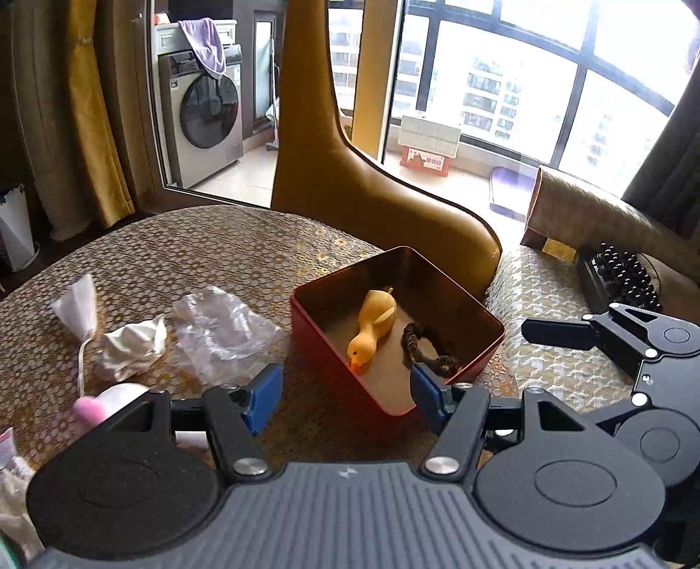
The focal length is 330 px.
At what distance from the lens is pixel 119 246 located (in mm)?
482

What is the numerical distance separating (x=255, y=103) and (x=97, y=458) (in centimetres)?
251.3

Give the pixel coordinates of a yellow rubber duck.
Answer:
(372,326)

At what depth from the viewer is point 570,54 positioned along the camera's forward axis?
1.377 metres

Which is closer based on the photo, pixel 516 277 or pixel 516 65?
pixel 516 277

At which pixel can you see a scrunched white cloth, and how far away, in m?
(131, 350), 0.303 m

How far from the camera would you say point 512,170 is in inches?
81.87

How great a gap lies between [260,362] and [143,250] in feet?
1.047

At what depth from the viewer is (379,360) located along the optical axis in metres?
0.365

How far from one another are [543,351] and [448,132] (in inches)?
74.73

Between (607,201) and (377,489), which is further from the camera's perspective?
(607,201)

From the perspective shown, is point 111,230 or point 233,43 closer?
point 111,230

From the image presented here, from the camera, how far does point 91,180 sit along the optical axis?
3.602 feet

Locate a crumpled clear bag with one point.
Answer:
(218, 328)

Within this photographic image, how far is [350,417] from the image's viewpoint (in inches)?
12.35

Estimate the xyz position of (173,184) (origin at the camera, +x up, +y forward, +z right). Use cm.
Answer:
(59.7, 157.5, -96.8)

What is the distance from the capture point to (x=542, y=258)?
647 mm

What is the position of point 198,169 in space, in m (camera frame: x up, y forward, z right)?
(0.711, 1.684, -0.866)

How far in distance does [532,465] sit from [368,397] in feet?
0.733

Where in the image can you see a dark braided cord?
[426,350]

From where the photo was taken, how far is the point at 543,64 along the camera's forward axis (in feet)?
5.016
